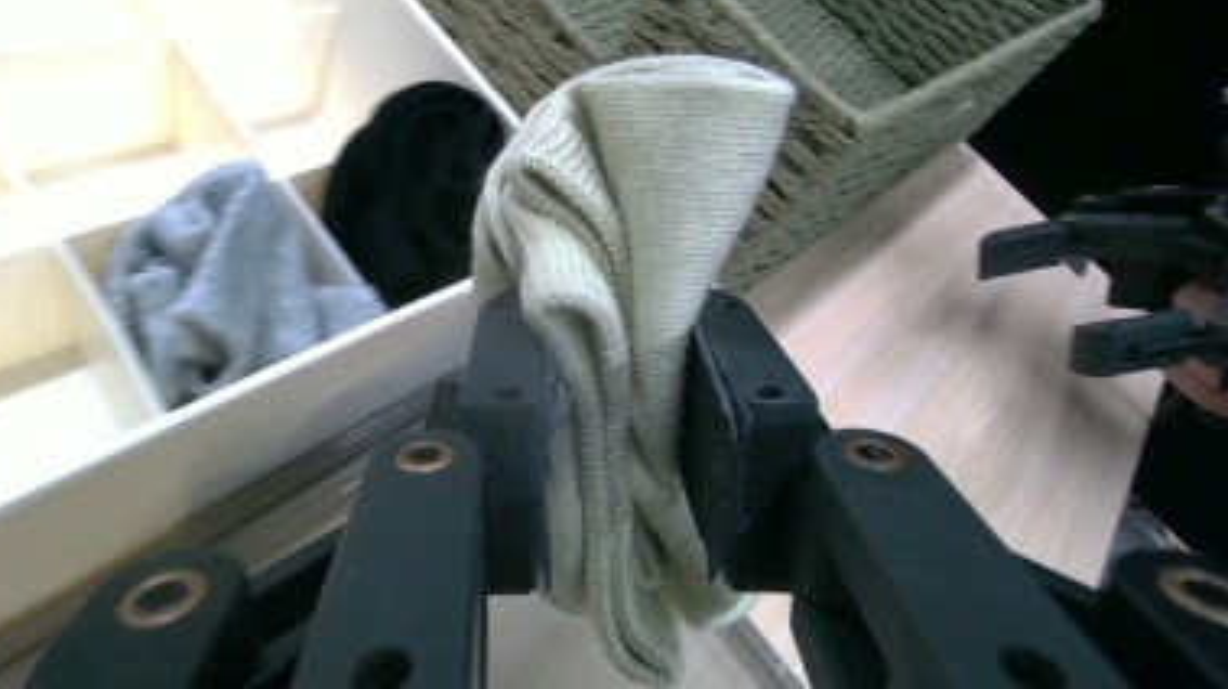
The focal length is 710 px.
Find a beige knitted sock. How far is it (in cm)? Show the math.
Pixel: (631, 170)
Endpoints: (586, 609), (645, 60)
Apparent size = √((645 - 586)² + (609 - 60)²) = 552 px
Physical size ≈ 7.1 cm
Distance = focal length · physical size / apparent size = 710 · 7.1 / 552 = 9.1 cm
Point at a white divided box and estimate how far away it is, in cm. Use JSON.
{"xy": [105, 47], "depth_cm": 20.2}
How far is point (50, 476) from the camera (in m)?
0.111
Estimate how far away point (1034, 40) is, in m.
0.332
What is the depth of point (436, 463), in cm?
7.0
